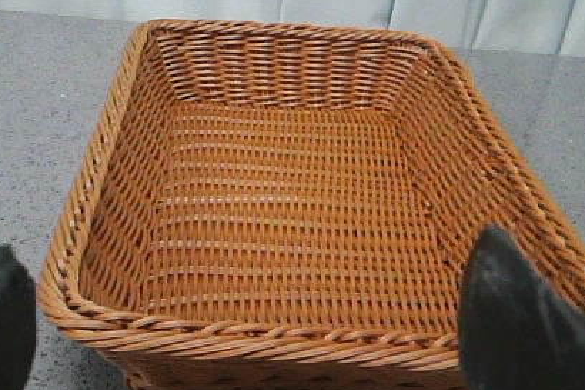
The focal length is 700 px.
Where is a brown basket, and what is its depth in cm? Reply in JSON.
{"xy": [284, 195], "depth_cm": 44.6}
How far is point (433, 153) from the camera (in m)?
0.465
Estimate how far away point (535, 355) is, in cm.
8.7
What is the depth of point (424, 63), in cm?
53.1
